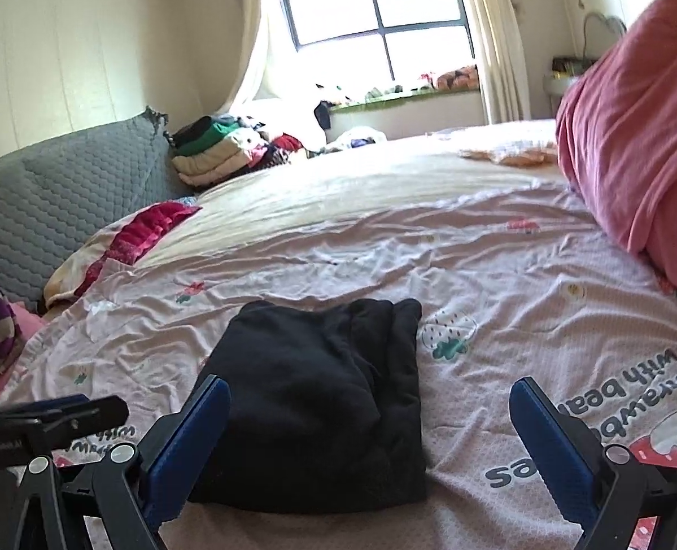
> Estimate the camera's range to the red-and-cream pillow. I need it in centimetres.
100 cm
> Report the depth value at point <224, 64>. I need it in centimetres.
248 cm
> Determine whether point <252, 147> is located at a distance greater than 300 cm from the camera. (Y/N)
N
